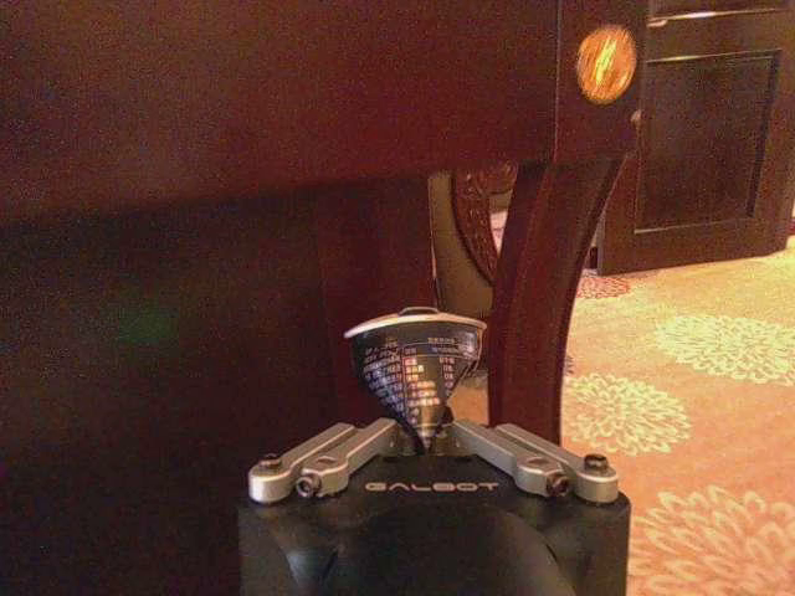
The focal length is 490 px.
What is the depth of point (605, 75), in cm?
31.1
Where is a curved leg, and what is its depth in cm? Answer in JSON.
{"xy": [559, 199], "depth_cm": 36.7}
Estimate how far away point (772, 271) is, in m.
1.90
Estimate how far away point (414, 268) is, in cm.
76.9
